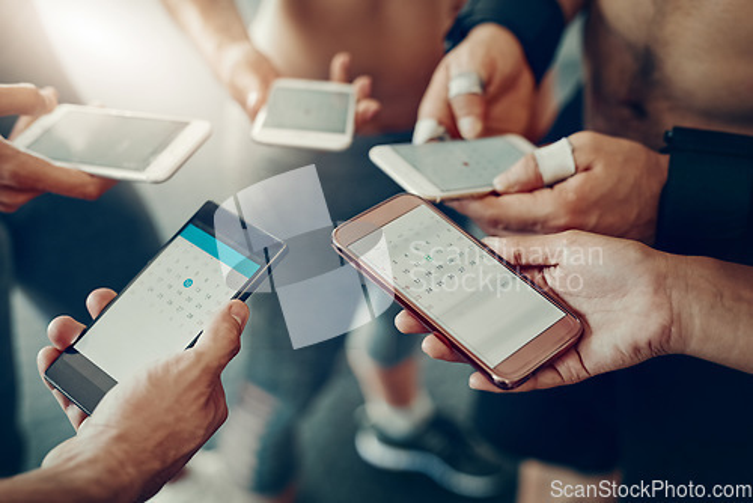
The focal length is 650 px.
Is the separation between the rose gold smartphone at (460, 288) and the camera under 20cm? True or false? False.
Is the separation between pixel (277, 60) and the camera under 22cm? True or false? False.
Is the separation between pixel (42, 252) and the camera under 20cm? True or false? False.
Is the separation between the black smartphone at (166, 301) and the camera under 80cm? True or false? True.
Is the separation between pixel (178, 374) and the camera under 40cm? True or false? True.
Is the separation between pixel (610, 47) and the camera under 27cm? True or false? False.
